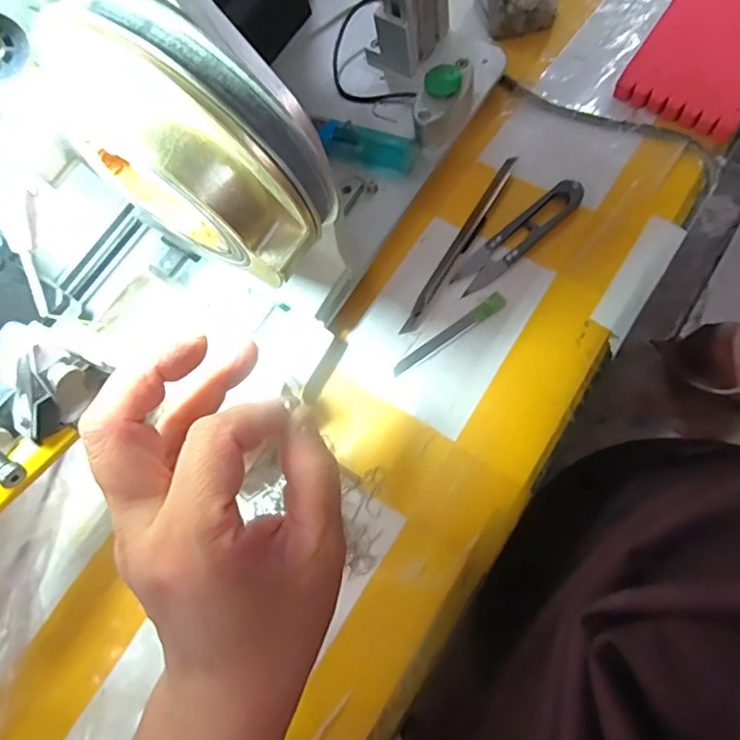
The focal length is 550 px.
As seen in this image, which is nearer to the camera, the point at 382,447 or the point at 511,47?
the point at 382,447

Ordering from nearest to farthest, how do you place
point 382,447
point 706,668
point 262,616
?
1. point 262,616
2. point 706,668
3. point 382,447

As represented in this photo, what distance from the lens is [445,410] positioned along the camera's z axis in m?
0.32

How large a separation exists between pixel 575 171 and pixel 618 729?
0.995ft

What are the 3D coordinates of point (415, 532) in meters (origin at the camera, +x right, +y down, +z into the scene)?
(0.026, 0.088, 0.304)

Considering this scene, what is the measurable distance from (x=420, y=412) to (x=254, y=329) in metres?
0.11

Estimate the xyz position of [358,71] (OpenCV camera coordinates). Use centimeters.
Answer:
(-0.7, -21.0, 37.8)

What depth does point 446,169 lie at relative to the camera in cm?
36.2

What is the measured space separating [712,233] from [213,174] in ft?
3.67

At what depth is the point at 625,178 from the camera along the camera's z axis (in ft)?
1.12

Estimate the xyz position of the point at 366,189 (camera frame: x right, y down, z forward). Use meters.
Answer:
(-0.001, -0.115, 0.345)

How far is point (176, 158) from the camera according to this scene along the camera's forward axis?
175mm

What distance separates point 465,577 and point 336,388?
0.13m

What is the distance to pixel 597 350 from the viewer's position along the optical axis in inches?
12.45

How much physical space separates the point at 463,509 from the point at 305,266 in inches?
6.23

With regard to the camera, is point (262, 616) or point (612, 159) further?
point (612, 159)

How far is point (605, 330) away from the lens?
31.8 centimetres

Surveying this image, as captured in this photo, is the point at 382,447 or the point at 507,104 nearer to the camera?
the point at 382,447

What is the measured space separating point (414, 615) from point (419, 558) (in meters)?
0.03

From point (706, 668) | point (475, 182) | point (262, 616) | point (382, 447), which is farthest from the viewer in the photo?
point (475, 182)

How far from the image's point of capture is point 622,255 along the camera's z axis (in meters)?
0.33

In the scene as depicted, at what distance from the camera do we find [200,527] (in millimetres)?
161

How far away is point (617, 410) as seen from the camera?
49.5 cm
